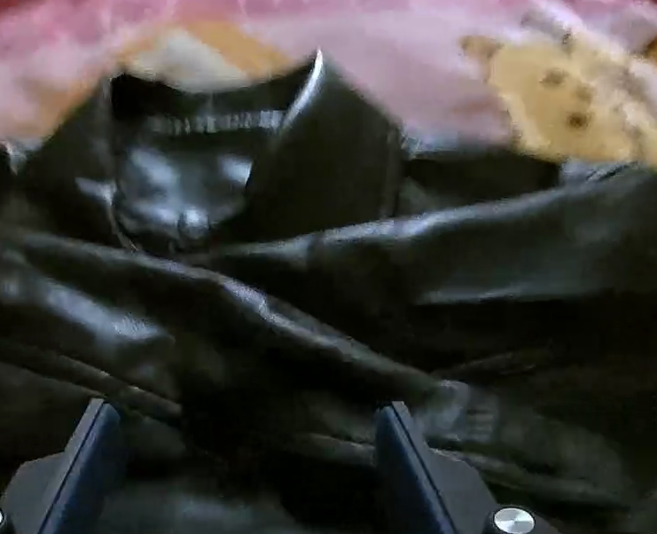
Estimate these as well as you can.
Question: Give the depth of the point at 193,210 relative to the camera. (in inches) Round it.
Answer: 9

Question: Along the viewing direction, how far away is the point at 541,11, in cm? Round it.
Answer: 39

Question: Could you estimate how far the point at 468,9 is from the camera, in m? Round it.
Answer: 0.39

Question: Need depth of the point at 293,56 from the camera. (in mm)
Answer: 348

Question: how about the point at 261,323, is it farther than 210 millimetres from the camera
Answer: no

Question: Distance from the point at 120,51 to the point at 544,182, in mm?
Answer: 325

